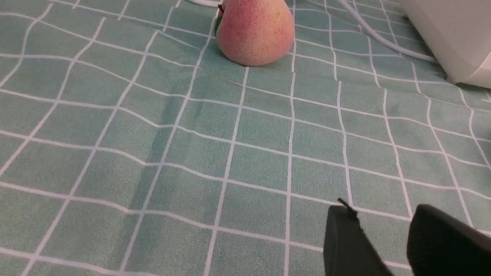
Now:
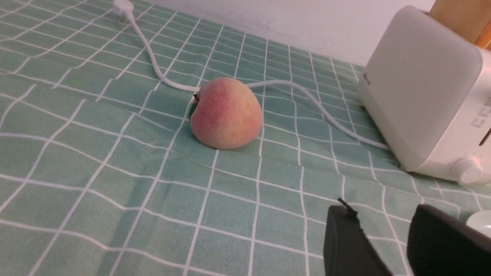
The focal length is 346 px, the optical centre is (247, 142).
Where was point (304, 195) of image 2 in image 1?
[342, 111]
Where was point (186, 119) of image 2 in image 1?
[212, 37]
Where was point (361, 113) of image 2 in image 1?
[403, 24]
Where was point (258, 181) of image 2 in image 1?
[292, 98]
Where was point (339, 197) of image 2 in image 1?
[379, 111]
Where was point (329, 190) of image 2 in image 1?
[370, 104]
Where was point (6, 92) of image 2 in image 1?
[24, 13]
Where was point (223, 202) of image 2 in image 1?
[257, 119]
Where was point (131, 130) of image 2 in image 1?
[156, 48]
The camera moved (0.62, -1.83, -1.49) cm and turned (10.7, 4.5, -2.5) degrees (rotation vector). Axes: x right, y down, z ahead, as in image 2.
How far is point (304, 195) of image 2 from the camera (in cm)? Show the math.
In image 1: (342, 111)
Lens distortion: small
Without the rotation = (342, 111) rotated by (-10.7, -4.5, 2.5) degrees = (313, 179)
Shift in y = 179 - 195 = -16 px
Pixels from centre = 179 - 142 = 37 px
Depth = (focal length * move down - pixels from centre * move ahead) / shift = (346 * (-1.83) - 37 * (-1.49)) / (-16) = (-633.18 - (-55.13)) / (-16) = -578.05 / (-16) = 36.1 cm
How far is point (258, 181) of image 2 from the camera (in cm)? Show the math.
In image 1: (292, 98)
Lens distortion: small
Without the rotation = (292, 98) rotated by (-10.7, -4.5, 2.5) degrees = (265, 164)
Shift in y = 164 - 181 = -17 px
Pixels from centre = 164 - 142 = 22 px
Depth = (focal length * move down - pixels from centre * move ahead) / shift = (346 * (-1.83) - 22 * (-1.49)) / (-17) = (-633.18 - (-32.78)) / (-17) = -600.4 / (-17) = 35.3 cm
